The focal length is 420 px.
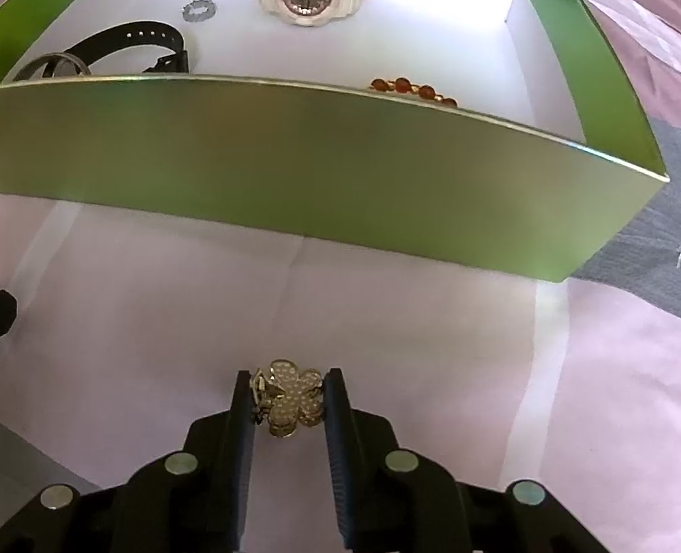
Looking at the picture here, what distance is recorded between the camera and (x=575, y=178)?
0.100m

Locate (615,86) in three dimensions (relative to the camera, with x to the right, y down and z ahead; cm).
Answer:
(10.2, -6.8, 11.7)

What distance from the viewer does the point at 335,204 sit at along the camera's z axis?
0.435 ft

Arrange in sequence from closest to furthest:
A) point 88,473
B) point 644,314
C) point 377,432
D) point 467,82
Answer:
point 377,432, point 88,473, point 644,314, point 467,82

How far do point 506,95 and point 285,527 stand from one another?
22.2 centimetres

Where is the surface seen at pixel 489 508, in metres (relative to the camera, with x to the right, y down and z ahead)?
(0.031, 0.045, 0.070)

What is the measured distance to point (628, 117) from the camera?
0.110 meters

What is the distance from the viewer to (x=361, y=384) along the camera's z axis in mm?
134

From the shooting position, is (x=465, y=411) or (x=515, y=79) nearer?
(x=465, y=411)

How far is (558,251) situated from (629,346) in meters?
0.062

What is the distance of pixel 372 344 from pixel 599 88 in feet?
0.433

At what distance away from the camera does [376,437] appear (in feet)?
0.292

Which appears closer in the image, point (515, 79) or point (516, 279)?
point (516, 279)

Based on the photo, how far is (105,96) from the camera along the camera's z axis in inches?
3.77

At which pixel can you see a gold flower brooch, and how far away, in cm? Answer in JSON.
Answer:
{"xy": [289, 399], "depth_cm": 11.3}

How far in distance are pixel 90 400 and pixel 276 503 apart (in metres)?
0.073

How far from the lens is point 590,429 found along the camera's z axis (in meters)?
0.131

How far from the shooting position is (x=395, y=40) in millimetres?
212
